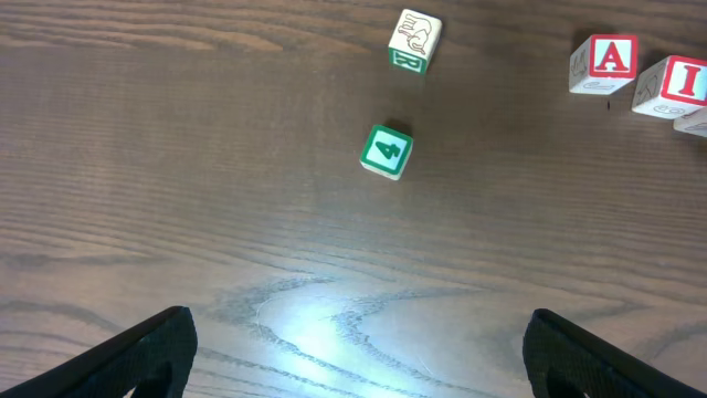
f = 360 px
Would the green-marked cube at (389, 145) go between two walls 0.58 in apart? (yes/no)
No.

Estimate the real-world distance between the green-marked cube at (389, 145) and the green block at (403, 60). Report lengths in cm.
Roughly 7.1 cm in a straight line.

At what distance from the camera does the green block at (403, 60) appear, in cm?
Close to 27.0 cm.

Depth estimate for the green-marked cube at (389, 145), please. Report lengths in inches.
Depth: 9.9 in.

